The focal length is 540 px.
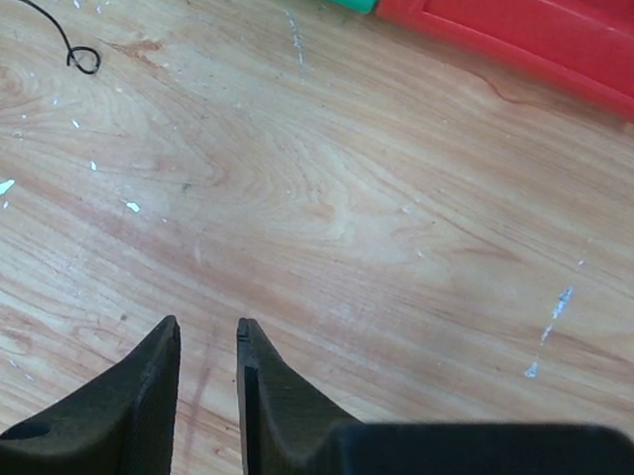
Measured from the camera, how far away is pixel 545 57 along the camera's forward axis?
215mm

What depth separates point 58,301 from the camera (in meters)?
0.234

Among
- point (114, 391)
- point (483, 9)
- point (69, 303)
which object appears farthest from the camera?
point (69, 303)

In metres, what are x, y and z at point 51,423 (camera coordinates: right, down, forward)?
(-0.038, 0.026, 0.071)

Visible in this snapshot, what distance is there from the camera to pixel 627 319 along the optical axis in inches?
9.87

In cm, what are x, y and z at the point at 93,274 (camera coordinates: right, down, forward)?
(-10.2, 1.7, 23.5)

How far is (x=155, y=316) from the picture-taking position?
23.7 cm

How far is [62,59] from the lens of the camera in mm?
236

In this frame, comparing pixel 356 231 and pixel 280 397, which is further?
pixel 356 231

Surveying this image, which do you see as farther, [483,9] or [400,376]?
[400,376]

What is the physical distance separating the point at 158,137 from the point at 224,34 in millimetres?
54

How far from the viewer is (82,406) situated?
80 millimetres

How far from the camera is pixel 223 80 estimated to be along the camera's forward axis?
240 millimetres

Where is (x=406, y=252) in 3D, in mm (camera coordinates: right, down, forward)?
(38, 7, 245)

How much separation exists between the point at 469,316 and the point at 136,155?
0.163 metres

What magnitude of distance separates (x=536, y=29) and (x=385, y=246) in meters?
0.098

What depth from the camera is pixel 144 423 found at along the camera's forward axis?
8.2cm

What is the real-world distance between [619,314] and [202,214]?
184 mm

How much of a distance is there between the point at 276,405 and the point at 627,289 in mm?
215

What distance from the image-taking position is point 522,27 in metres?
0.209

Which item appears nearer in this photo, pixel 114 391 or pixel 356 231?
pixel 114 391

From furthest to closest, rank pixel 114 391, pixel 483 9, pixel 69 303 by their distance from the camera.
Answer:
1. pixel 69 303
2. pixel 483 9
3. pixel 114 391

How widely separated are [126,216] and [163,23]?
0.088 m
